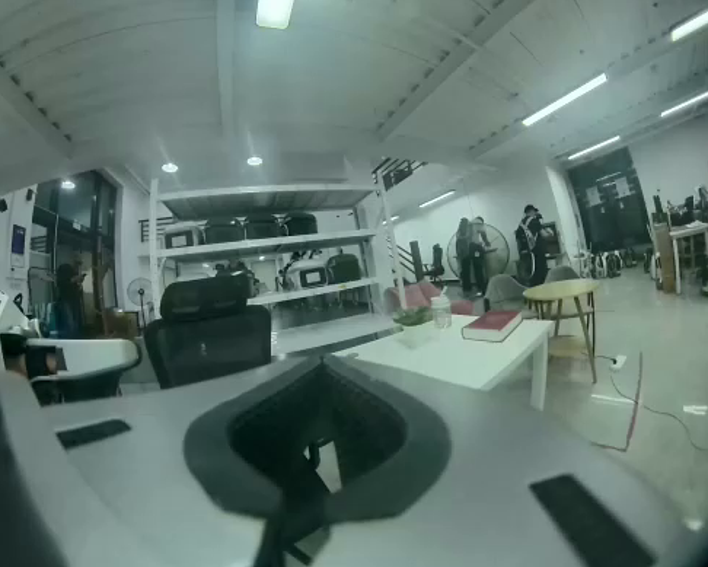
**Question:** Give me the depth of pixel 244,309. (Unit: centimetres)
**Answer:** Roughly 85.3 centimetres from the viewpoint.

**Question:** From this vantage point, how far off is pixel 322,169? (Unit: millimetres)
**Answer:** About 2728 millimetres from the camera.

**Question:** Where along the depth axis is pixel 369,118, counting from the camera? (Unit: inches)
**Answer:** Around 87.4 inches.

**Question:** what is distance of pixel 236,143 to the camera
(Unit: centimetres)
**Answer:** Maybe 192.0 centimetres.

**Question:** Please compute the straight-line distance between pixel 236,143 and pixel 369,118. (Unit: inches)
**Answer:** Approximately 63.9 inches.

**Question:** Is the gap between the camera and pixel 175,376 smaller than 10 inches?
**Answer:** no

